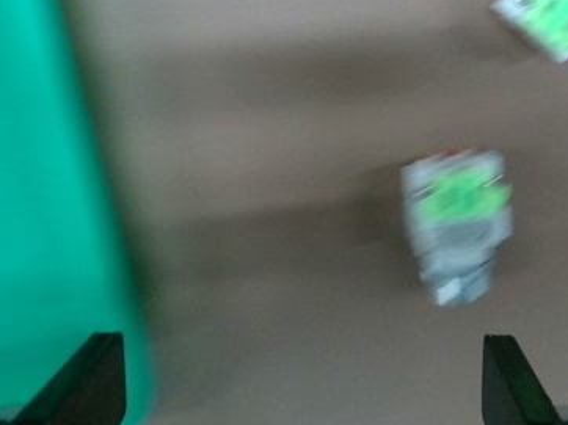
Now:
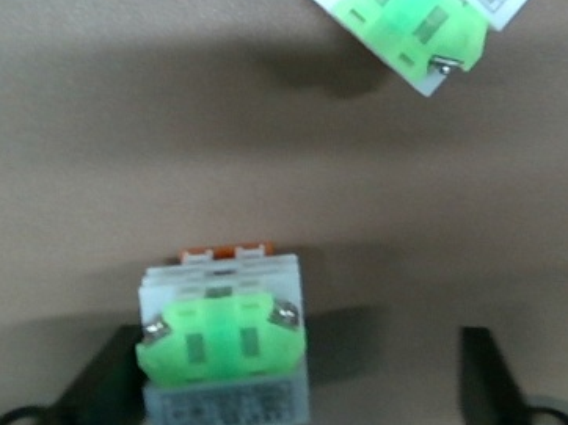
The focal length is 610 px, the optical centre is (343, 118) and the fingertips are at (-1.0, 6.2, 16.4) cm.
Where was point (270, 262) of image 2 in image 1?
[479, 153]
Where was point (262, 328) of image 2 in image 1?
[485, 186]
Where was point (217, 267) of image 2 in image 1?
[453, 158]
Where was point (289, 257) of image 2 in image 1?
[488, 151]
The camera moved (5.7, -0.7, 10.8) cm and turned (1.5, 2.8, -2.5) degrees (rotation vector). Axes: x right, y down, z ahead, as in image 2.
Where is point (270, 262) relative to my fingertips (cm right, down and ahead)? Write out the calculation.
In image 1: (479, 153)
Lens distortion: small
Without the rotation = (479, 153) rotated by (-1.5, -2.8, 2.5) degrees = (446, 174)
Disparity in x = 446 - 270 = 176 px
Pixels from centre = 446 - 343 = 103 px
Depth = (focal length * move right - pixels from centre * move ahead) / disparity = (610 * 5.7 - 103 * 10.8) / 176 = (3477 - 1112.4) / 176 = 2364.6 / 176 = 13.4 cm
Right of the camera = (x - centre x) * depth / focal length = (270 - 343) * 13.4 / 610 = -1.6 cm
Down from the camera = (y - centre y) * depth / focal length = (262 - 118) * 13.4 / 610 = 3.2 cm
From the fingertips = (right, down, depth) - fingertips = (-1.6, 3.2, 13.4) - (-1.0, 6.2, 16.4) = (-0.6, -3.0, -3.0) cm
Is that point where the fingertips would close? no
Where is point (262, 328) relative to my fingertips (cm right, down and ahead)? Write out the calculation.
In image 1: (485, 186)
Lens distortion: small
Without the rotation = (485, 186) rotated by (-1.5, -2.8, 2.5) degrees = (451, 207)
Disparity in x = 451 - 262 = 189 px
Pixels from centre = 451 - 343 = 108 px
Depth = (focal length * move right - pixels from centre * move ahead) / disparity = (610 * 5.7 - 108 * 10.8) / 189 = (3477 - 1166.4) / 189 = 2310.6 / 189 = 12.2 cm
Right of the camera = (x - centre x) * depth / focal length = (262 - 343) * 12.2 / 610 = -1.6 cm
Down from the camera = (y - centre y) * depth / focal length = (328 - 118) * 12.2 / 610 = 4.2 cm
From the fingertips = (right, down, depth) - fingertips = (-1.6, 4.2, 12.2) - (-1.0, 6.2, 16.4) = (-0.6, -2.0, -4.2) cm
Is that point where the fingertips would close? no
